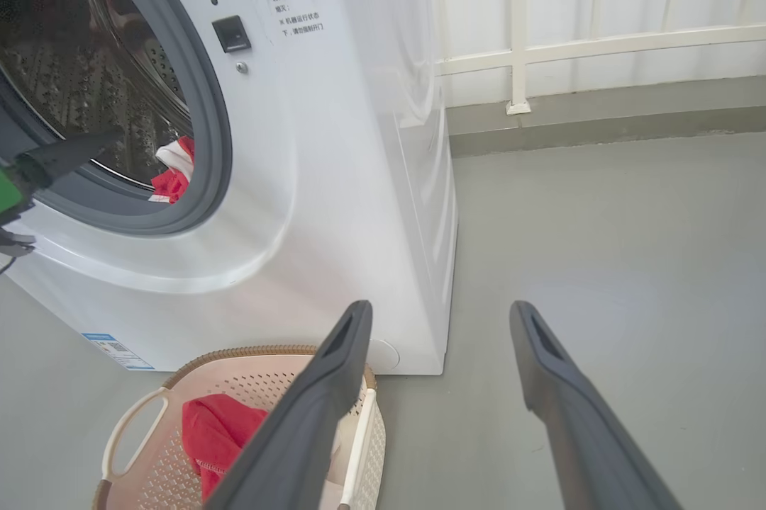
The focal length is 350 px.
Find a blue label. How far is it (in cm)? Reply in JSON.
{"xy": [115, 351], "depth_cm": 52.7}
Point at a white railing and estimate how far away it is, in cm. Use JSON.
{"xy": [519, 57], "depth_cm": 83.2}
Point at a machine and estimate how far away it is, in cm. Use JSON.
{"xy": [344, 176], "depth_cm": 27.1}
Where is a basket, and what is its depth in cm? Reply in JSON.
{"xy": [259, 353], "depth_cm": 41.1}
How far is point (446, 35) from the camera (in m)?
0.841
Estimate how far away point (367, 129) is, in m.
0.244
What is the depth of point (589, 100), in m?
0.942
